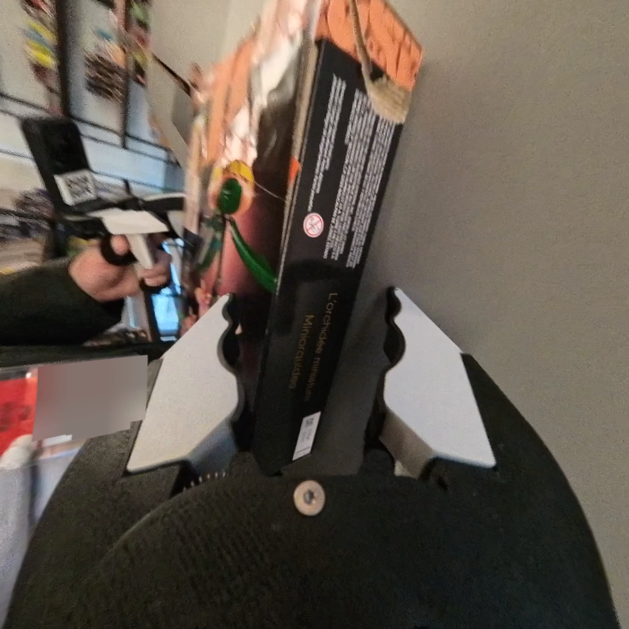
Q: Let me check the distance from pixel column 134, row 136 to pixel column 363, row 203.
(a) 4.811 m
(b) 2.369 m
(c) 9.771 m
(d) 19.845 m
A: a
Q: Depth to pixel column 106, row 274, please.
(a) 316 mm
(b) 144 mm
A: a
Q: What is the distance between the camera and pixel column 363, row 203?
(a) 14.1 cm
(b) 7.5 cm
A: a
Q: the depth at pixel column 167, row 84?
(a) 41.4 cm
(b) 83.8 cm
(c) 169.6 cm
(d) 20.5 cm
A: b
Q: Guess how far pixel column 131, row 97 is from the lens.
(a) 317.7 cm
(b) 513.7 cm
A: a
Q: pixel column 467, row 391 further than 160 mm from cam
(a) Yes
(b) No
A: b
